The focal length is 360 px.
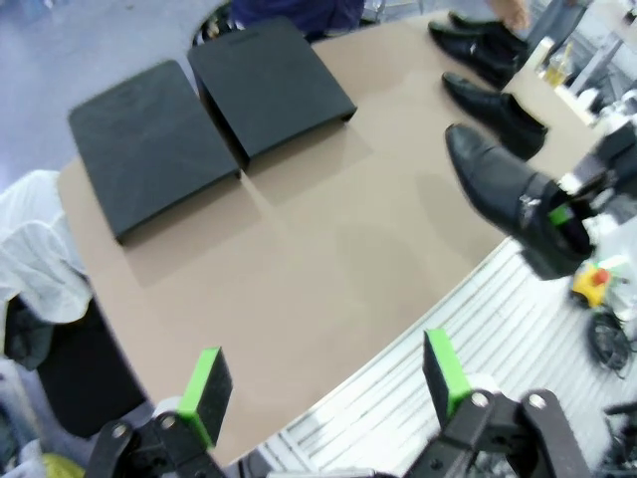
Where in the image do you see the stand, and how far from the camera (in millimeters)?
[149, 144], 494 millimeters

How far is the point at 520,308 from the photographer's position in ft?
2.29

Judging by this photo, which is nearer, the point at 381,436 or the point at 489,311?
the point at 381,436

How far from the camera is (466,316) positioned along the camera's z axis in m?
0.68

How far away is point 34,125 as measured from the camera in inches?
65.42

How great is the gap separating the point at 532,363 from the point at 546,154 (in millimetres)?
471

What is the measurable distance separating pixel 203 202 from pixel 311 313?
247 millimetres

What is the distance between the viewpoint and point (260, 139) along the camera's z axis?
543 millimetres

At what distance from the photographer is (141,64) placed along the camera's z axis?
1928 mm

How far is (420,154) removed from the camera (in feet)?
2.13

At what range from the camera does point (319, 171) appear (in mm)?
610

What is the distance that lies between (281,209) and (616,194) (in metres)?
0.48

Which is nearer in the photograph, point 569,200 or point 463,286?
point 569,200

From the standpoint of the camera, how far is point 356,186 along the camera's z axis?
0.61m

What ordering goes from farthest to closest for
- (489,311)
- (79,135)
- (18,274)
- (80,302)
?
(80,302)
(18,274)
(489,311)
(79,135)

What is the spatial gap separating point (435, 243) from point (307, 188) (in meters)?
0.23

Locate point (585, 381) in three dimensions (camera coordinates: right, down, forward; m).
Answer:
(0.620, 0.322, 0.643)

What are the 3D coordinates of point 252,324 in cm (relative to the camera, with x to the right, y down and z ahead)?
(-9.8, 11.2, 49.8)
